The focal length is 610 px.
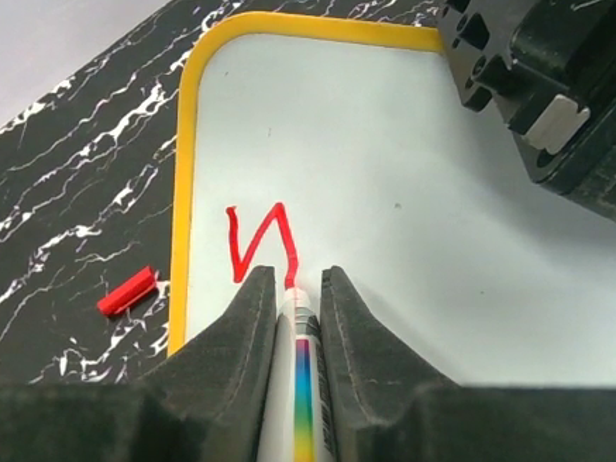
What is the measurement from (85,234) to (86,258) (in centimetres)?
2.1

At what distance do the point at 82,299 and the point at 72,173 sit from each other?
119 mm

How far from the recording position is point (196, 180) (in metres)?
0.178

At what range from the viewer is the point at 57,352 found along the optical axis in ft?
1.303

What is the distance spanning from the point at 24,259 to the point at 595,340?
15.92 inches

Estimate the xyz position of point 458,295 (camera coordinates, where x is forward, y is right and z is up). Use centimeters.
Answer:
(16.0, 3.9, -1.6)

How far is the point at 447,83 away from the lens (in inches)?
6.00

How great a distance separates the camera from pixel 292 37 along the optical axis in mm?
162

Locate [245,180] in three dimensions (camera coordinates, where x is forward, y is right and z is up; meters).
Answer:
(0.173, -0.018, 0.014)

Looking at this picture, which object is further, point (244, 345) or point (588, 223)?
point (588, 223)

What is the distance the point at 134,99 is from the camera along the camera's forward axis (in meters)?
0.514

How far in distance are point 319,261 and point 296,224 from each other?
1.2cm

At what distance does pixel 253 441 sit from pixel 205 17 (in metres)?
0.532

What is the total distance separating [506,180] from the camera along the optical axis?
15.3 centimetres

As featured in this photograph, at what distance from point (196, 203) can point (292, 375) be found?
0.087 metres

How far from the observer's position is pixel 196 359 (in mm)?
90

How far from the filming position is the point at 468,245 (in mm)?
158

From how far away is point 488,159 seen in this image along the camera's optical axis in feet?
0.503

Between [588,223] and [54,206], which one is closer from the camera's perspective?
[588,223]

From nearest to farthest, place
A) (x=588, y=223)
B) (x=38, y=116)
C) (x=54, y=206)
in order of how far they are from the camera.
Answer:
(x=588, y=223) < (x=54, y=206) < (x=38, y=116)

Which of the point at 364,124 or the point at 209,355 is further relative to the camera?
the point at 364,124

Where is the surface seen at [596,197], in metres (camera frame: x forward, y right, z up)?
(0.101, 0.048, 0.006)

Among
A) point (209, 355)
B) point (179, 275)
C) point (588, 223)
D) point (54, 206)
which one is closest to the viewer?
point (209, 355)
